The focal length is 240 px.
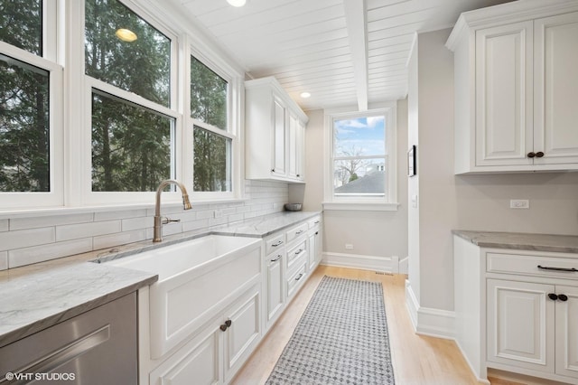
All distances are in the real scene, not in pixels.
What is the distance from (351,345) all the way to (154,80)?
2573 mm

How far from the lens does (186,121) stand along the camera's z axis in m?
2.06

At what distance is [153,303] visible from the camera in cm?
94

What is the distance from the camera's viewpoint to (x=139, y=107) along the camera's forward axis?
1709mm

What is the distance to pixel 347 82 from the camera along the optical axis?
3.19 metres

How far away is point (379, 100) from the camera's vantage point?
3.81 meters

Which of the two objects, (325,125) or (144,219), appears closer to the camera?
(144,219)

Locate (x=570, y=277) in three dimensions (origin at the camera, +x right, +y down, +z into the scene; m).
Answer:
(1.68, 0.50, 1.45)

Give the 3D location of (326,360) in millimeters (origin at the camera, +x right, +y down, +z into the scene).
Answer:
(275, 1227, 1781)

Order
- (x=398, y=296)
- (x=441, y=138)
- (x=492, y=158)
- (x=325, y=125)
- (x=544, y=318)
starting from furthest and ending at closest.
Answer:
(x=325, y=125), (x=398, y=296), (x=441, y=138), (x=492, y=158), (x=544, y=318)

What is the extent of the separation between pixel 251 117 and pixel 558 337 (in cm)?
306

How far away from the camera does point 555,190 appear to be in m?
1.89

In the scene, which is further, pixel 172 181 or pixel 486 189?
pixel 486 189

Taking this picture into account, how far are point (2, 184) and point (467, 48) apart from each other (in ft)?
9.60

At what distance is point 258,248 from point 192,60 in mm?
1784

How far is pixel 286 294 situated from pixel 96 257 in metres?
1.64

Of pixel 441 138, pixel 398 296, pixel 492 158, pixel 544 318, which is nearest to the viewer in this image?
pixel 544 318

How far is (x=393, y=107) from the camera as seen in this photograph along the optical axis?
3770mm

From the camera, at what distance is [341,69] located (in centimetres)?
284

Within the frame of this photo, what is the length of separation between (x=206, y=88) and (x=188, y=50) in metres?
0.37

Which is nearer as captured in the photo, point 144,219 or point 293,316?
point 144,219

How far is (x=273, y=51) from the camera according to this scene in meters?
2.50

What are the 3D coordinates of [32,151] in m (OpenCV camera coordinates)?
(-1.25, -0.20, 1.18)
